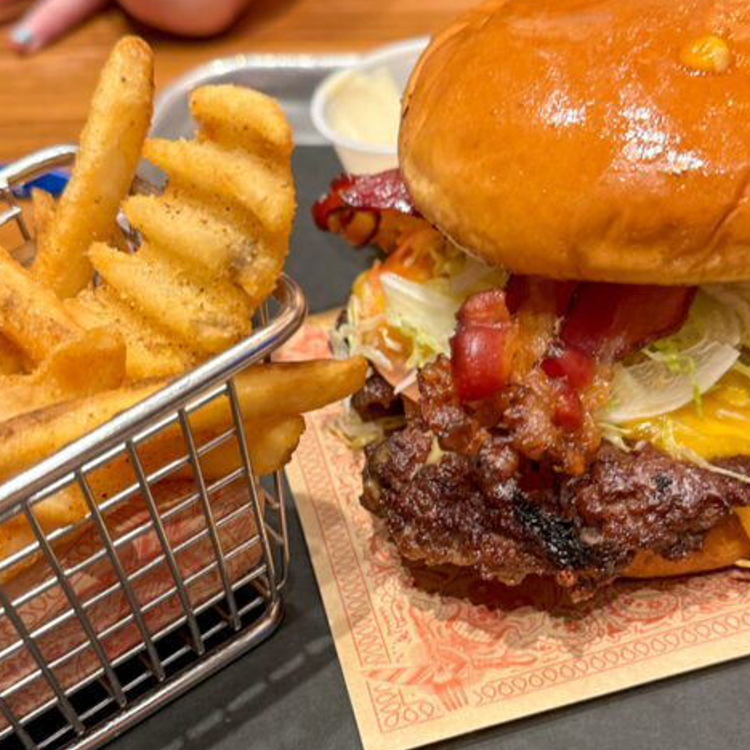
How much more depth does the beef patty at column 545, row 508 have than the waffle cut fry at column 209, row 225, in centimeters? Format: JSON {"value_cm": 4.2}
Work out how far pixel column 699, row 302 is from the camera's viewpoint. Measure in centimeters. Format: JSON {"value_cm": 28.6}
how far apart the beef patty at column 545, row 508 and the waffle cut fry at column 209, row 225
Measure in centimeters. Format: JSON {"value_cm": 9.4}
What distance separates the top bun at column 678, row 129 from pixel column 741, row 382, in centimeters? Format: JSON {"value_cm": 5.9}
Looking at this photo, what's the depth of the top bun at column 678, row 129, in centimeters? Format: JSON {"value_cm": 25.1}
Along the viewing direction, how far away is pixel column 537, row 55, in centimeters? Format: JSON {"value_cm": 26.7}
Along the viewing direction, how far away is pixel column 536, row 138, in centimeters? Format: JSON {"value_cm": 26.0}
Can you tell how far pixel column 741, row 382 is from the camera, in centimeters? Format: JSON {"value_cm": 28.4}
